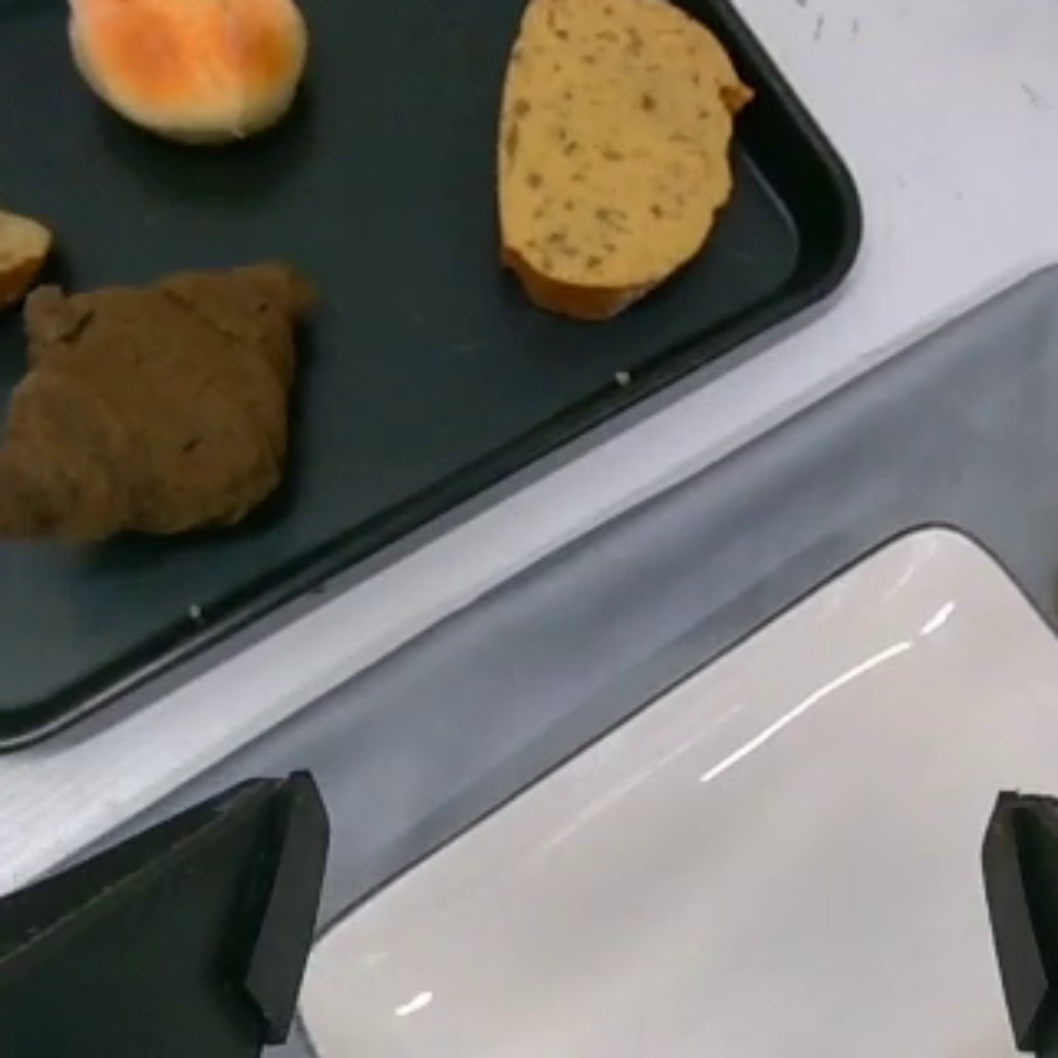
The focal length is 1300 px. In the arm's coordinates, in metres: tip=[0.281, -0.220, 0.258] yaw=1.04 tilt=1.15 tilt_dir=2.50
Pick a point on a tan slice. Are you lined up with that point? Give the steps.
Tan slice: at (621, 93)
Where the gripper would land if lowered vertically: (494, 930)
Offset right in the image ≈ 0.027 m
Offset up in the image ≈ 0.268 m
Image right, in the arm's axes = (cos(yaw), sin(yaw)) = (cos(1.04), sin(1.04)) = (0.506, 0.862)
Image up, in the arm's axes = (-sin(yaw), cos(yaw)) = (-0.862, 0.506)
Move = offset right × image right + offset up × image up = 0.027 × (0.506, 0.862) + 0.268 × (-0.862, 0.506) = (-0.217, 0.159) m
Target = tip + move = (0.281, -0.220) + (-0.217, 0.159) = (0.064, -0.061) m
Length of the move = √((-0.217)² + 0.159²) = 0.269 m
Lined up (within 0.02 m)? 0.269 ≥ 0.02, so no
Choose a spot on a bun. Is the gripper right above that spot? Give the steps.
Bun: at (189, 37)
Where the gripper would land if lowered vertically: (494, 930)
Offset right in the image ≈ -0.104 m
Offset up in the image ≈ 0.254 m
Image right, in the arm's axes = (cos(yaw), sin(yaw)) = (cos(1.04), sin(1.04)) = (0.506, 0.862)
Image up, in the arm's axes = (-sin(yaw), cos(yaw)) = (-0.862, 0.506)
Move = offset right × image right + offset up × image up = -0.104 × (0.506, 0.862) + 0.254 × (-0.862, 0.506) = (-0.272, 0.039) m
Target = tip + move = (0.281, -0.220) + (-0.272, 0.039) = (0.009, -0.181) m
Length of the move = √((-0.272)² + 0.039²) = 0.275 m
Lined up (within 0.02 m)? 0.275 ≥ 0.02, so no
